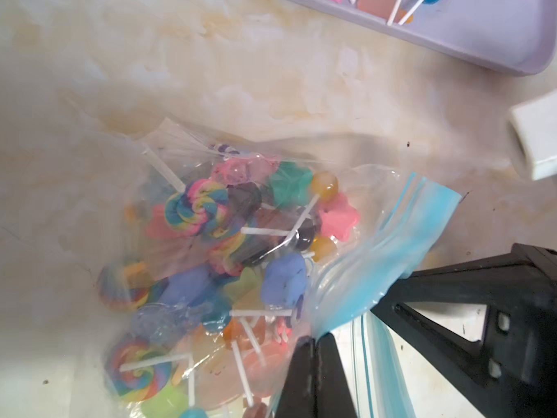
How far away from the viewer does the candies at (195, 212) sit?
13.4 cm.
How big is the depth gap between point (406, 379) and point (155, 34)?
3.6 cm.
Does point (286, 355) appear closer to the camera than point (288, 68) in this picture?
Yes.
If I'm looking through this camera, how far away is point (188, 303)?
13.1 cm.
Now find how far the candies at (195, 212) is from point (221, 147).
3.3 cm.
